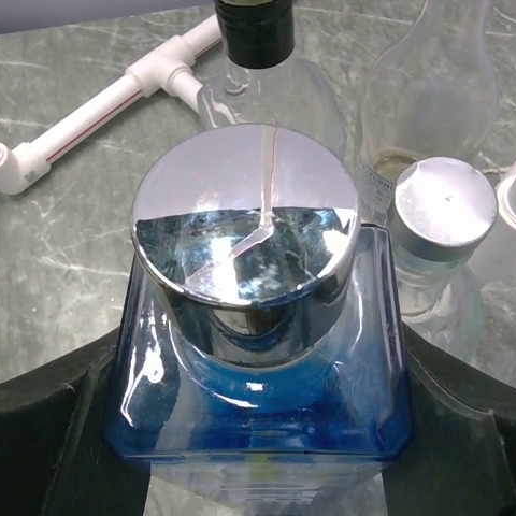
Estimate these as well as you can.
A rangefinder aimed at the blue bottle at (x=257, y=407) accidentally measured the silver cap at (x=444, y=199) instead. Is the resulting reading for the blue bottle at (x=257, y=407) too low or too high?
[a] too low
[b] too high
b

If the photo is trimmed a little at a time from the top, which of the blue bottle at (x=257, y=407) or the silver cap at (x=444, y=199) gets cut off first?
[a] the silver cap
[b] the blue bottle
a

